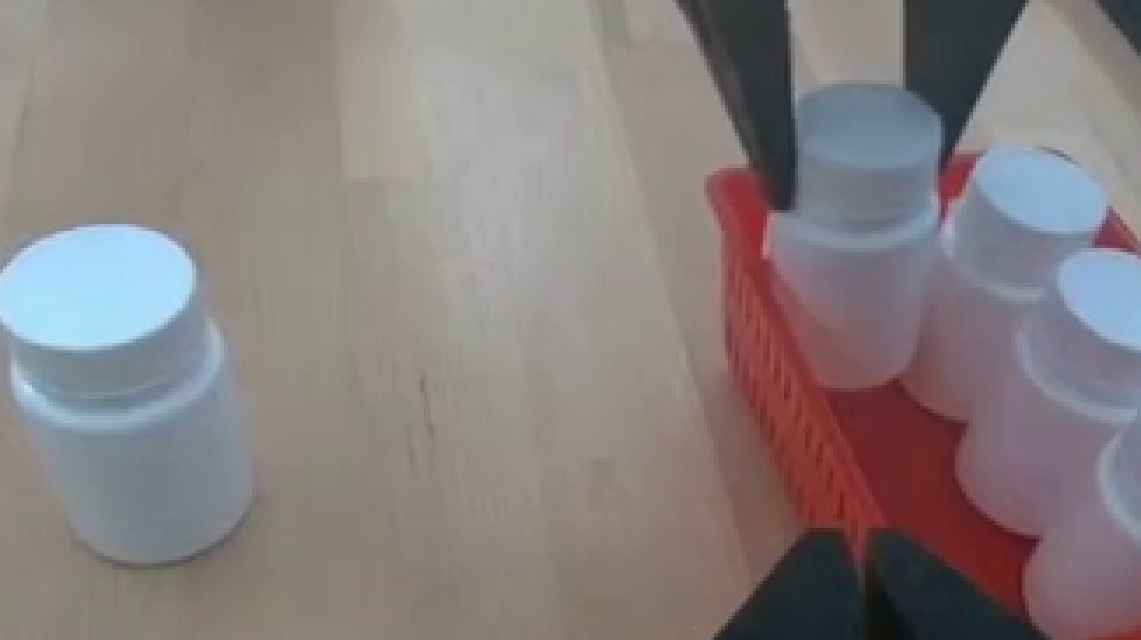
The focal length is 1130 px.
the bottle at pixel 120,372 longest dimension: 75 mm.
